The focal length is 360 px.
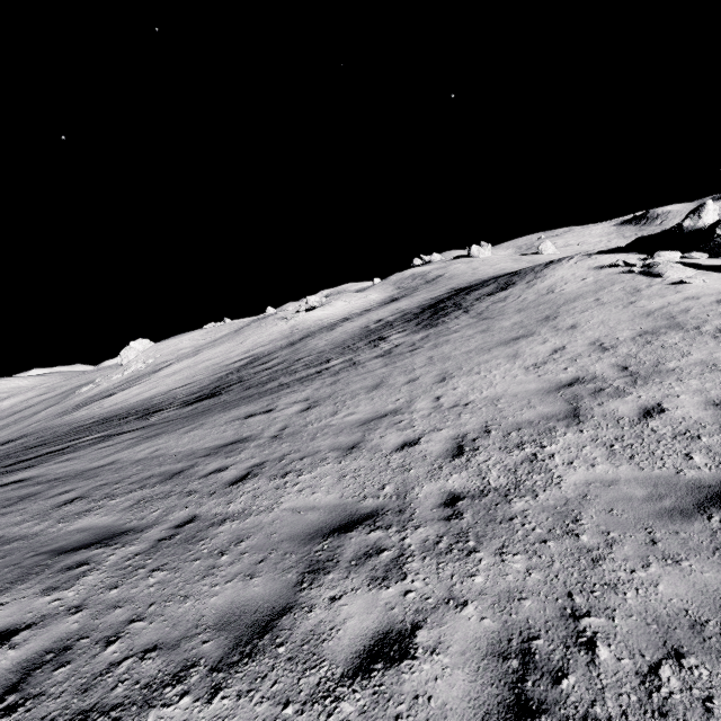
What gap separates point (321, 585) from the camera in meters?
3.68

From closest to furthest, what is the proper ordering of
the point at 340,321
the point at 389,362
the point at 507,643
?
the point at 507,643 < the point at 389,362 < the point at 340,321

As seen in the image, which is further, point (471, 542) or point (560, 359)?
point (560, 359)

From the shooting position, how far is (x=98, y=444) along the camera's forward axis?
45.4ft

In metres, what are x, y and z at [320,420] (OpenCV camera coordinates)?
(-1.06, 1.59, 9.54)

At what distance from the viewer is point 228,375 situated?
26.6 meters

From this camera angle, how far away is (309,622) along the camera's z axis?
128 inches

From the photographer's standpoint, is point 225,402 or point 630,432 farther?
point 225,402

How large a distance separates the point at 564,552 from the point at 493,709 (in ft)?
5.68

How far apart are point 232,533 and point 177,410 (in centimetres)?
1482

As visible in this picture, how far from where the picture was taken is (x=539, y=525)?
404cm

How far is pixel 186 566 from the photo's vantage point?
4.47 meters

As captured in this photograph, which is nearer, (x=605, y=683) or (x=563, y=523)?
(x=605, y=683)

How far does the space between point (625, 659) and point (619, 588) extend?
2.25 ft

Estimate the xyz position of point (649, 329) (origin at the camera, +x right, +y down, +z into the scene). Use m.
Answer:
(7.81, -0.84, 9.74)

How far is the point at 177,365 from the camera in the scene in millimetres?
40531

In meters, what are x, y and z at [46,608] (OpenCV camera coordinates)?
(-3.56, 2.82, 4.09)

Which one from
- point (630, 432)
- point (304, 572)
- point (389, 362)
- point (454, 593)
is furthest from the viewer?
point (389, 362)

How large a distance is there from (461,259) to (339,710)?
74174 mm

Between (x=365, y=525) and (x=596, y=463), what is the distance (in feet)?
10.9

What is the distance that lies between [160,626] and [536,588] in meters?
3.56

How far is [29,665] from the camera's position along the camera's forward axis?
3.31m

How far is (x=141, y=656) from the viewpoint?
318cm
